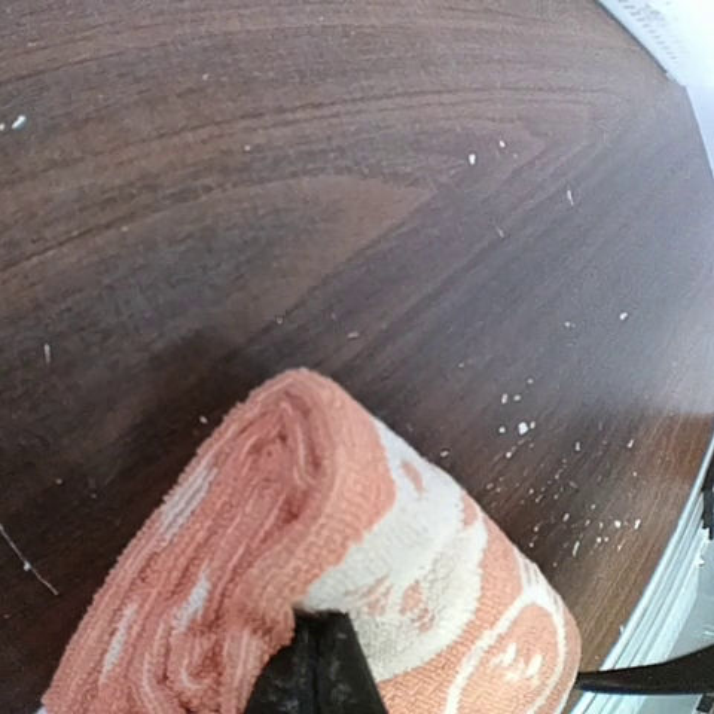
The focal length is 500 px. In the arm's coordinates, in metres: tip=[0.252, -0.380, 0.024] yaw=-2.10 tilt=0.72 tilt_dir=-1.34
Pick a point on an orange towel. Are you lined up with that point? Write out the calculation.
Orange towel: pixel (305, 506)
Spot straight below the gripper: (274, 602)
Error right in the picture ≈ -0.010 m, after correcting for the viewing angle (in raw pixels, the point is right of the landing spot)
Error up in the picture ≈ 0.030 m
Picture right, in the arm's axes = (cos(yaw), sin(yaw)) = (cos(-2.10), sin(-2.10)) = (-0.505, -0.863)
Picture up, in the arm's axes = (-sin(yaw), cos(yaw)) = (0.863, -0.505)
Move = error right × picture right + error up × picture up = -0.010 × (-0.505, -0.863) + 0.030 × (0.863, -0.505) = (0.031, -0.007) m
Target = tip + move = (0.252, -0.380) + (0.031, -0.007) = (0.283, -0.387) m
Length of the move = √(0.031² + (-0.007)²) = 0.032 m
Lined up (within 0.02 m)? 0.032 ≥ 0.02, so no
